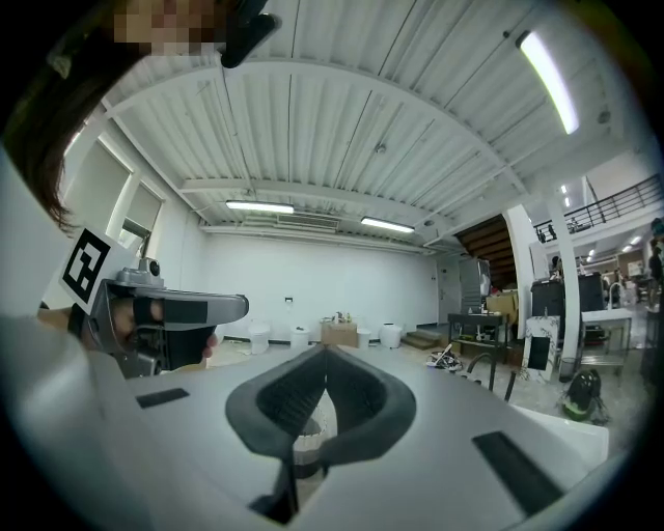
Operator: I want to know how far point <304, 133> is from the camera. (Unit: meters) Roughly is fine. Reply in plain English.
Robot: 1.4 meters, roughly.
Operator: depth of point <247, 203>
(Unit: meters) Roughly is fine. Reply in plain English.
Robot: The depth is 2.2 meters.
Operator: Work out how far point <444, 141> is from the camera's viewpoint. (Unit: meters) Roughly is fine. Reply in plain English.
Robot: Point <444, 141> sits about 1.2 meters away.
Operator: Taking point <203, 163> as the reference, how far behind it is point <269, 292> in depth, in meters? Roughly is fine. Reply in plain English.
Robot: Point <269, 292> sits 1.7 meters further back.
